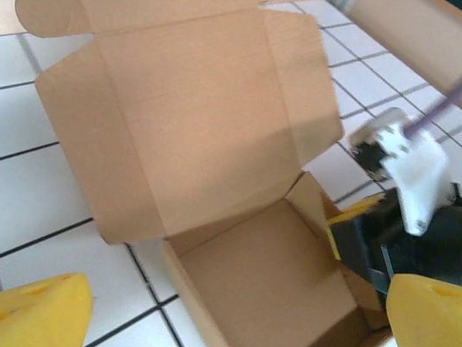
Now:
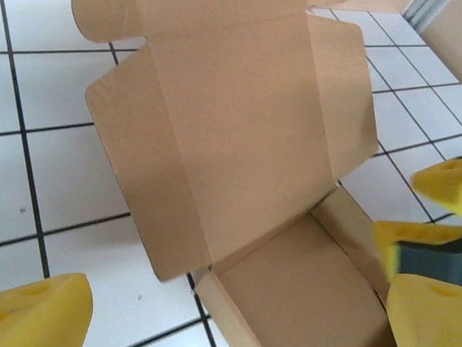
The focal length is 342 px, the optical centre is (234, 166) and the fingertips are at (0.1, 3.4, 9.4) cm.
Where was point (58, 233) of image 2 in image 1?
[10, 254]
